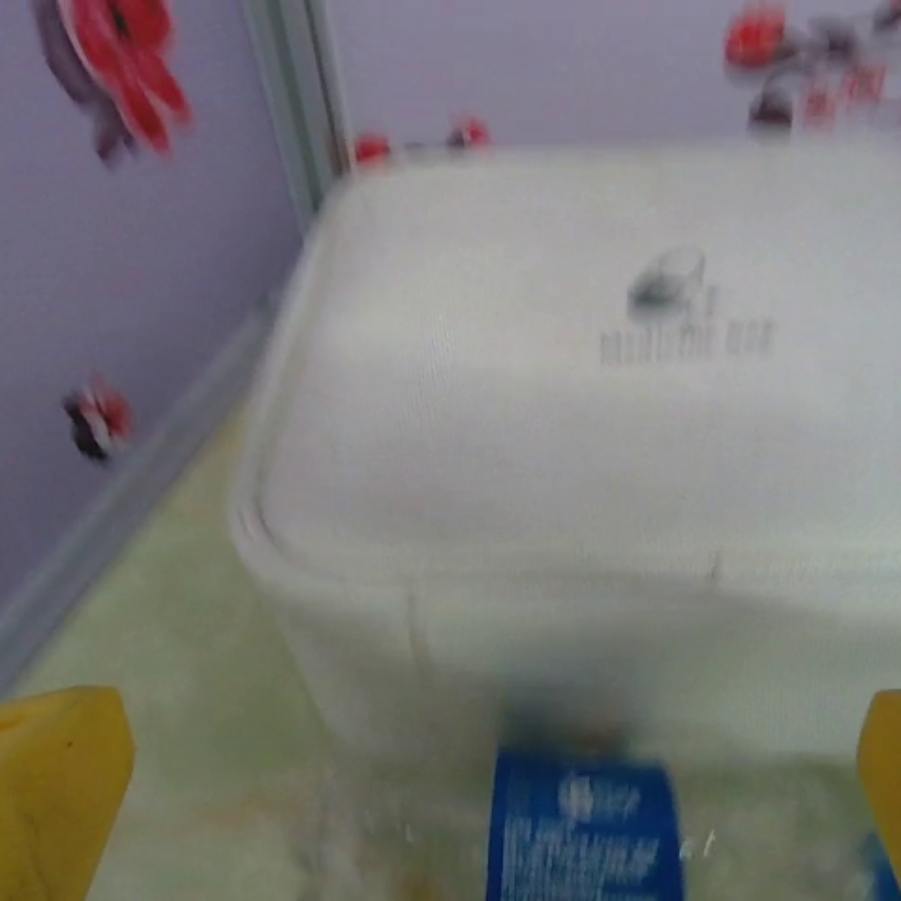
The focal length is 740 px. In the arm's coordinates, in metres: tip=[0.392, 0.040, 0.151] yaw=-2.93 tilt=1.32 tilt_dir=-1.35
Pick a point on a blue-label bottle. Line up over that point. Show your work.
Blue-label bottle: at (582, 845)
Spot straight below the gripper: (509, 880)
Error right in the picture ≈ 0.016 m
Error up in the picture ≈ 0.007 m
Picture right, in the arm's axes = (cos(yaw), sin(yaw)) = (cos(-2.93), sin(-2.93)) = (-0.978, -0.210)
Picture up, in the arm's axes = (-sin(yaw), cos(yaw)) = (0.210, -0.978)
Move = error right * picture right + error up * picture up = 0.016 * (-0.978, -0.210) + 0.007 * (0.210, -0.978) = (-0.014, -0.010) m
New position = tip + move = (0.392, 0.040) + (-0.014, -0.010) = (0.378, 0.030) m
Length of the move = sqrt((-0.014)^2 + (-0.010)^2) = 0.017 m
Lined up before moving (within 0.02 m)? 0.017 < 0.02, so yes
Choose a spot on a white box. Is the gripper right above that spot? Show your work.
White box: at (672, 470)
Spot straight below the gripper: (509, 880)
Error right in the picture ≈ 0.042 m
Error up in the picture ≈ 0.083 m
Picture right, in the arm's axes = (cos(yaw), sin(yaw)) = (cos(-2.93), sin(-2.93)) = (-0.978, -0.210)
Picture up, in the arm's axes = (-sin(yaw), cos(yaw)) = (0.210, -0.978)
Move = error right * picture right + error up * picture up = 0.042 * (-0.978, -0.210) + 0.083 * (0.210, -0.978) = (-0.024, -0.090) m
New position = tip + move = (0.392, 0.040) + (-0.024, -0.090) = (0.368, -0.050) m
Length of the move = sqrt((-0.024)^2 + (-0.090)^2) = 0.093 m
Lined up (within 0.02 m)? 0.093 >= 0.02, so no
